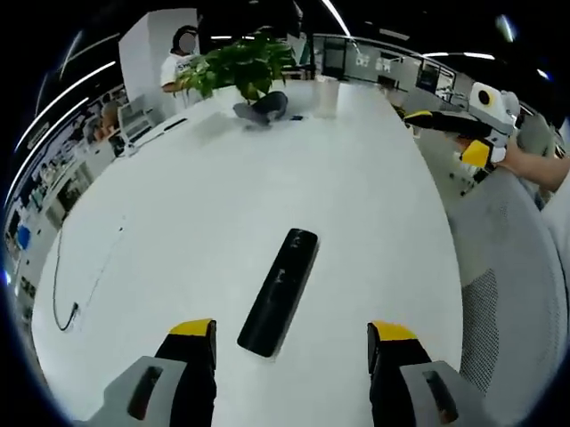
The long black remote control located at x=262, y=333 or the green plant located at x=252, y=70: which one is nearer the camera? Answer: the long black remote control
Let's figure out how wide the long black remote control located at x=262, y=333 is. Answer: 0.040 meters
